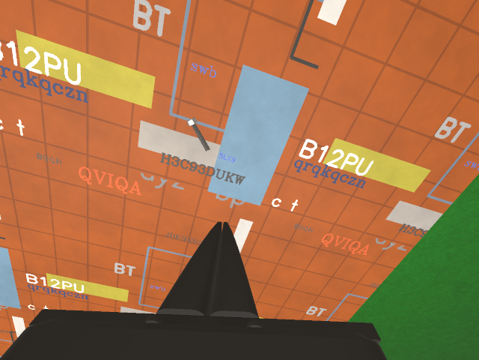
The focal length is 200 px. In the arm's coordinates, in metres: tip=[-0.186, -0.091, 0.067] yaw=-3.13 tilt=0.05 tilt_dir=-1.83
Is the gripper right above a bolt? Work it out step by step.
Bolt: pixel (198, 133)
Where the gripper would land: (230, 164)
Error right in the picture ~ -0.036 m
Error up in the picture ~ 0.037 m
Picture right, in the arm's axes = (cos(yaw), sin(yaw)) = (cos(-3.13), sin(-3.13)) = (-1.000, -0.012)
Picture up, in the arm's axes = (-sin(yaw), cos(yaw)) = (0.012, -1.000)
Move = error right * picture right + error up * picture up = -0.036 * (-1.000, -0.012) + 0.037 * (0.012, -1.000) = (0.036, -0.037) m
Goal = tip + move = (-0.186, -0.091) + (0.036, -0.037) = (-0.150, -0.128) m
Length of the move = sqrt(0.036**2 + (-0.037)**2) = 0.052 m
Lined up (within 0.02 m)? 0.052 >= 0.02, so no
